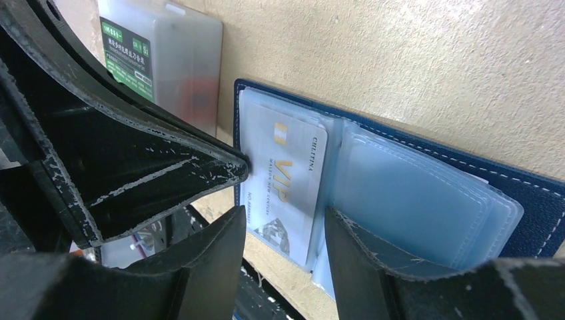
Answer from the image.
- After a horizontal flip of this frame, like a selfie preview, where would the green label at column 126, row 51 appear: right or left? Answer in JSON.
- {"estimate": "right"}
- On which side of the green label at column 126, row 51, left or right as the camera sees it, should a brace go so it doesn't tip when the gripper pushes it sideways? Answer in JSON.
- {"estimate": "left"}
